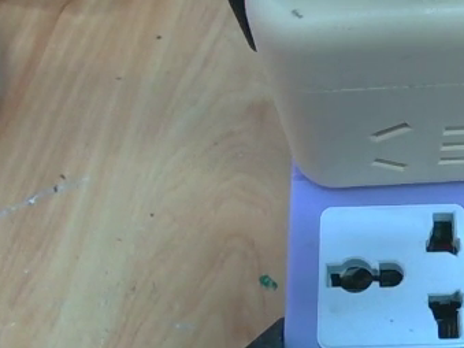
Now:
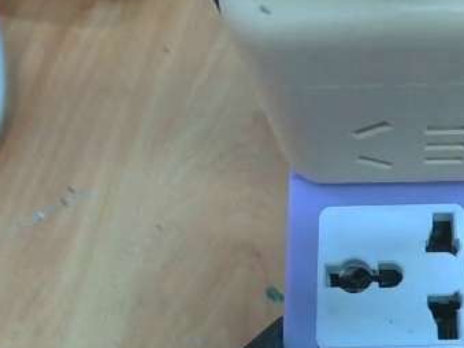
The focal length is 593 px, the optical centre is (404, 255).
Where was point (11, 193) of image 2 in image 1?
[1, 179]
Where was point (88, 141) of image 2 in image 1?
[79, 128]
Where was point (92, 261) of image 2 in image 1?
[83, 247]
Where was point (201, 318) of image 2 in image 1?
[194, 305]
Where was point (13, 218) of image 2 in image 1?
[2, 204]
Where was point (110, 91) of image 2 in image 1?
[102, 77]
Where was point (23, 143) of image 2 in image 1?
[14, 128]
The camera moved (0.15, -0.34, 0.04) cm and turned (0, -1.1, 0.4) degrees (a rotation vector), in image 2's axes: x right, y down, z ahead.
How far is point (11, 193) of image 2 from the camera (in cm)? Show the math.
In image 1: (1, 179)
Lens distortion: too large to triangulate
Depth by eye ≈ 18.6 cm
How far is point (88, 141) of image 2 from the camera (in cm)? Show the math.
In image 1: (79, 128)
Lens distortion: small
With the camera's turn undone = (79, 128) rotated by (0, 1.1, -0.4) degrees = (93, 132)
Shift in y = 132 - 141 = -9 px, too small to triangulate
Depth by eye ≈ 19.4 cm
